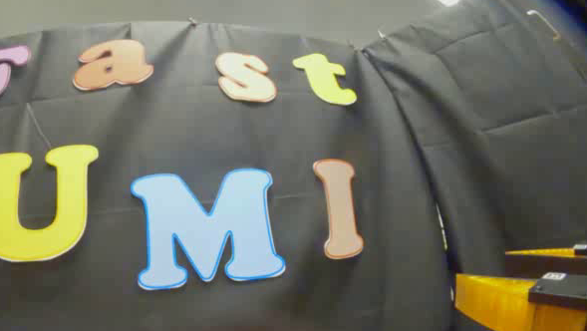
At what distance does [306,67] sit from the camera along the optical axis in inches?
35.22

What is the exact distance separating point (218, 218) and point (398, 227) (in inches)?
17.48

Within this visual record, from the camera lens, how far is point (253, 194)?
0.676 metres

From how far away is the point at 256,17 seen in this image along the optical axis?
1162 millimetres

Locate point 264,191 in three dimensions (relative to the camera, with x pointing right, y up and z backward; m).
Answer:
(-0.063, -0.065, -0.689)

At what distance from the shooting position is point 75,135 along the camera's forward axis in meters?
0.572

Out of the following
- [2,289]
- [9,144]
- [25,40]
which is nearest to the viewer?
[2,289]

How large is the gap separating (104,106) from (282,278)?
0.589m

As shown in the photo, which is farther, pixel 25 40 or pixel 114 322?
pixel 25 40

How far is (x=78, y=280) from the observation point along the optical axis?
46.2 cm

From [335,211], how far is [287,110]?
0.990 feet

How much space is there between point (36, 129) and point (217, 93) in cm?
43.2

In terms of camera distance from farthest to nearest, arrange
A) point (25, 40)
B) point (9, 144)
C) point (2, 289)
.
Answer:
point (25, 40), point (9, 144), point (2, 289)

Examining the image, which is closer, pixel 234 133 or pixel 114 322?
pixel 114 322

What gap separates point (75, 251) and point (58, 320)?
0.168 meters

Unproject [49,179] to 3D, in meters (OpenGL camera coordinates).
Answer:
(-0.487, -0.007, -0.513)

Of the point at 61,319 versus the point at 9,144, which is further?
the point at 9,144

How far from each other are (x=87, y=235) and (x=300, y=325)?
1.666 ft

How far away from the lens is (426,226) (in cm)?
79.5

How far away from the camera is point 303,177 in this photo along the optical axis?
2.473ft

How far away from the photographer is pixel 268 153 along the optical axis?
741mm

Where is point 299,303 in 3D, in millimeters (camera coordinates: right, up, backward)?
(29, -333, -644)

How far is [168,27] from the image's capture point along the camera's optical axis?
2.547 ft
